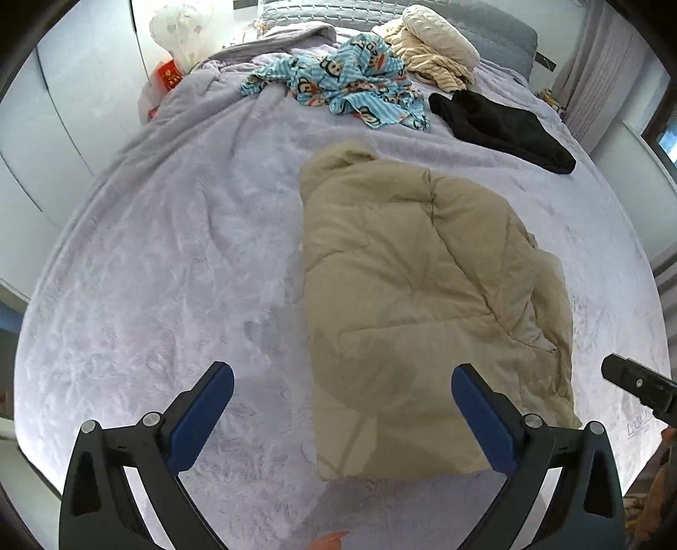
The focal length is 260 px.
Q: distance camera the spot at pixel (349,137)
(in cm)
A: About 44.9 cm.
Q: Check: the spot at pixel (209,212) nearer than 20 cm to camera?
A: no
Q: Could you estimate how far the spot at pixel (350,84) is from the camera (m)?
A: Its depth is about 0.514 m.
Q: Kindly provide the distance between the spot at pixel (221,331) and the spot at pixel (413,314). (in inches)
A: roughly 8.5 in
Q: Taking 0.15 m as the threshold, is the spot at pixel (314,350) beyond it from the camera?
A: yes
